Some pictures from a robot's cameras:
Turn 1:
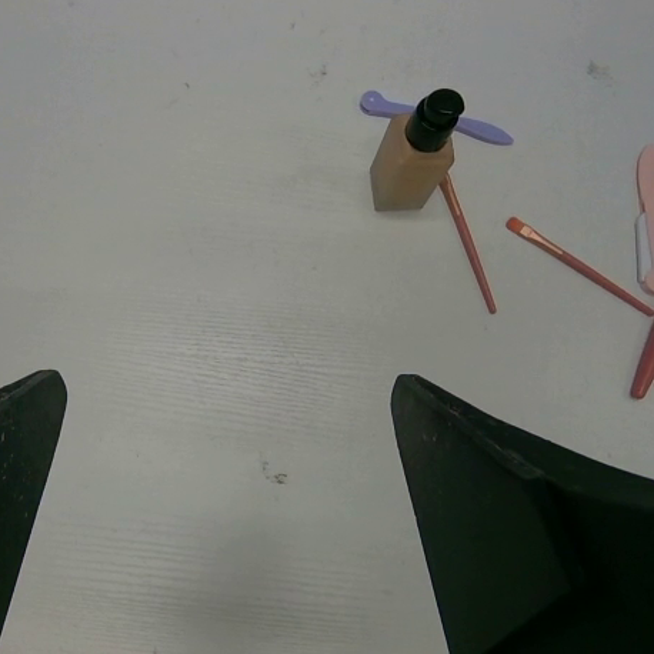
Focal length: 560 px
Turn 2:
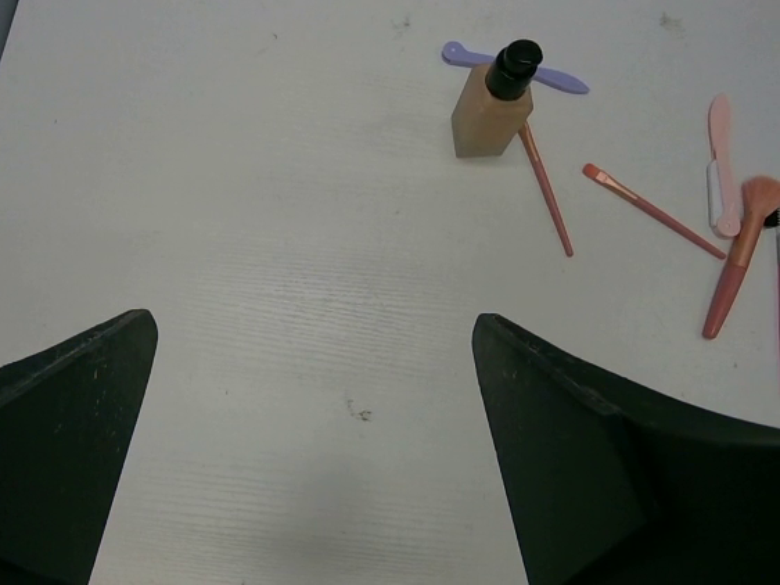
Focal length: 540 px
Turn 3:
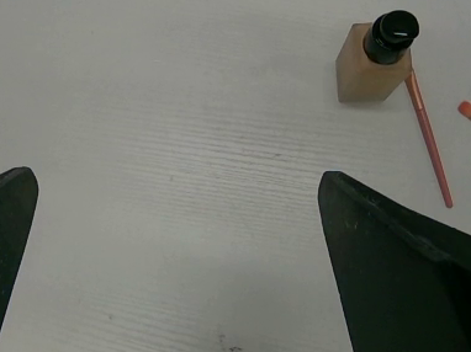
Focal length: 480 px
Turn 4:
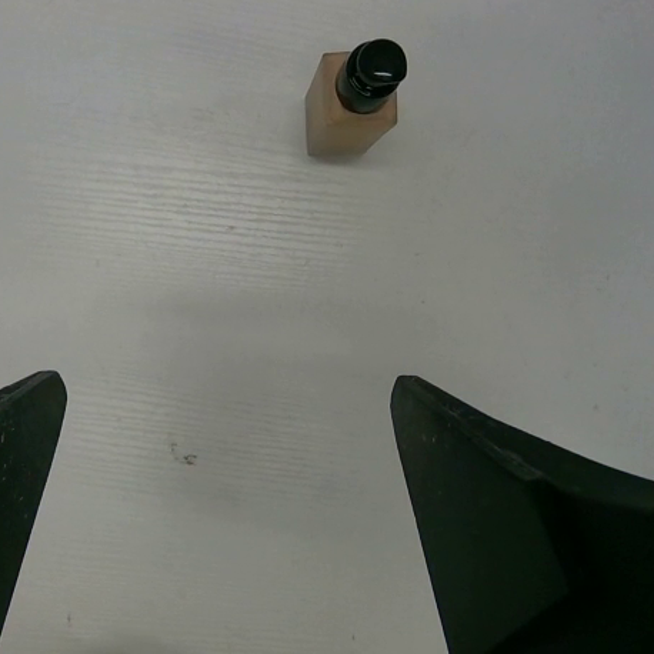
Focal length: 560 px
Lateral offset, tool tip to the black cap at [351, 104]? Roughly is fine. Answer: right 5 cm
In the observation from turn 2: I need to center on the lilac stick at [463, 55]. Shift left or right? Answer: right
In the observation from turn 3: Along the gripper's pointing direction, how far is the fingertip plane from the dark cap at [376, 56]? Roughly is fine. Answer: about 11 cm
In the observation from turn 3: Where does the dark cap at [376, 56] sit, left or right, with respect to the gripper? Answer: right
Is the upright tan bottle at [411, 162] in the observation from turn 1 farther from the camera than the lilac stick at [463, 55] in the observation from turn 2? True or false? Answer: false
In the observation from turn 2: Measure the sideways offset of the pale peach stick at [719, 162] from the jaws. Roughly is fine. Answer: right 26 cm
